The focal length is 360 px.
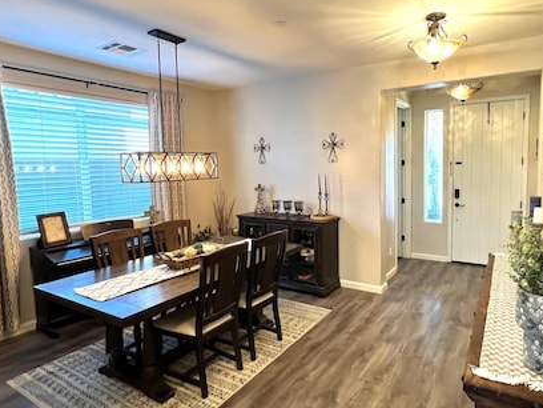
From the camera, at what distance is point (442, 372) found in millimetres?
2587

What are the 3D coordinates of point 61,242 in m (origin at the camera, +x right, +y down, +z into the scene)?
(-1.99, 0.36, 3.73)

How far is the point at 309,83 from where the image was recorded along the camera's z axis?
4.43 m

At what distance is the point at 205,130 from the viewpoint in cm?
528

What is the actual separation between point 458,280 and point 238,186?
3221 millimetres

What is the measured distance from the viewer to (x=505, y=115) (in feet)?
14.8

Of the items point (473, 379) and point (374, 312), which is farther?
point (374, 312)

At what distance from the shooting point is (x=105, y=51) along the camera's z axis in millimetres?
3598

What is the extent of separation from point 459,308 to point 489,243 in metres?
1.73

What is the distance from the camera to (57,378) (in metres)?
2.85

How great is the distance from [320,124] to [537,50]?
7.56 feet

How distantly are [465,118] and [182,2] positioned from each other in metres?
4.09

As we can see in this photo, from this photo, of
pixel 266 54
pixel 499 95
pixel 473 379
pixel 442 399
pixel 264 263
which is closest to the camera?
pixel 473 379

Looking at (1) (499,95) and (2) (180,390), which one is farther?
(1) (499,95)

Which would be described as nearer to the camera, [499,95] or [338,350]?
[338,350]

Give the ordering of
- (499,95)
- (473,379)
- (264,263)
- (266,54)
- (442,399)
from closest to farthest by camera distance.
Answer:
(473,379) < (442,399) < (264,263) < (266,54) < (499,95)

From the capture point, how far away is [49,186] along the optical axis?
388 centimetres

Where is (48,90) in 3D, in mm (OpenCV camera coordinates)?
(-2161, -1127, 3777)

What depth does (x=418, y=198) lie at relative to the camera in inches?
212

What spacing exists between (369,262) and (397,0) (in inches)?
110

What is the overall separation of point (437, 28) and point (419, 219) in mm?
3325

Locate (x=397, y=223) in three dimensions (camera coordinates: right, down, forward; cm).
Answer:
(177, 26, 490)

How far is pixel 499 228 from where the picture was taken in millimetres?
4730
